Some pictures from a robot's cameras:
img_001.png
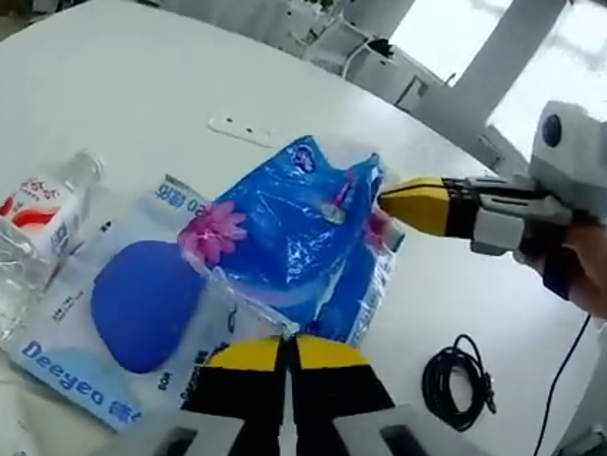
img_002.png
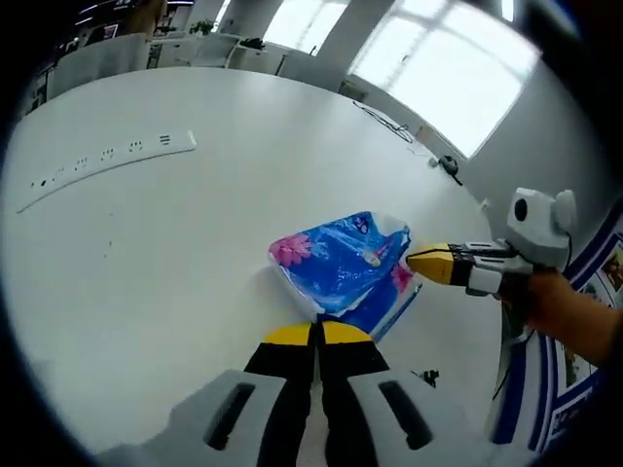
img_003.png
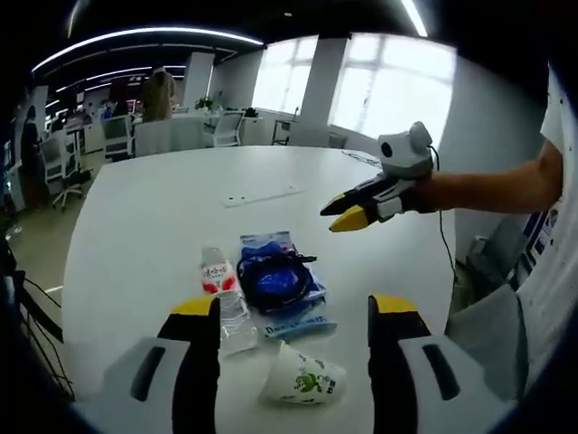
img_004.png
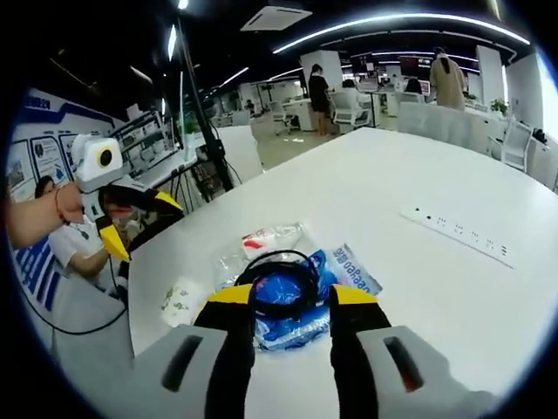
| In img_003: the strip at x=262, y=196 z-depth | 22.1 inches |
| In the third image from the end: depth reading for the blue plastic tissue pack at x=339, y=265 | 5.8 inches |
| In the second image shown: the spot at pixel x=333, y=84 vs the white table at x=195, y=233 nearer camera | the white table at x=195, y=233 |
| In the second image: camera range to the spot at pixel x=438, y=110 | 60.8 inches |
